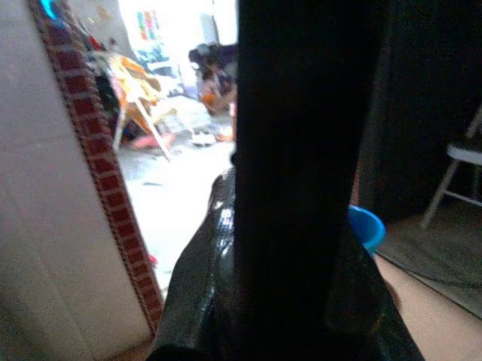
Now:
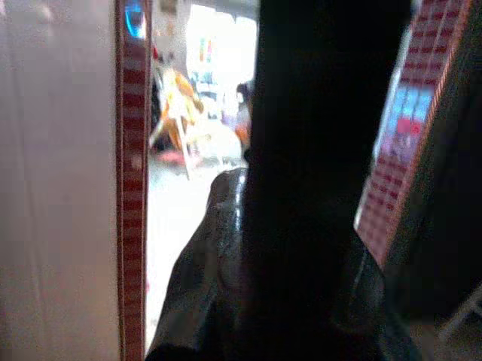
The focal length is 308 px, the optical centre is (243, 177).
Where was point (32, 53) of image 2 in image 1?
out of view
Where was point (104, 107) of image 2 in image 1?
[47, 99]
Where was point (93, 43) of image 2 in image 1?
[13, 40]
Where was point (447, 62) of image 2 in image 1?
out of view
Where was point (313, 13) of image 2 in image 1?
on the gripper
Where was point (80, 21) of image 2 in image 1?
out of view
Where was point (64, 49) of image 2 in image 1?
out of view
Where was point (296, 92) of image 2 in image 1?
on the gripper
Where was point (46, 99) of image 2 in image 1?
out of view
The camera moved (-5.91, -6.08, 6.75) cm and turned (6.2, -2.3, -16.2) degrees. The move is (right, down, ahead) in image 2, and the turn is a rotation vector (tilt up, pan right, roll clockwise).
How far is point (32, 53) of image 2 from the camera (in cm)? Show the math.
In image 1: out of view, so can't triangulate
Depth ≈ 58.5 cm
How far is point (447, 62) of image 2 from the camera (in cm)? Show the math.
In image 1: out of view, so can't triangulate
Depth ≈ 95.6 cm
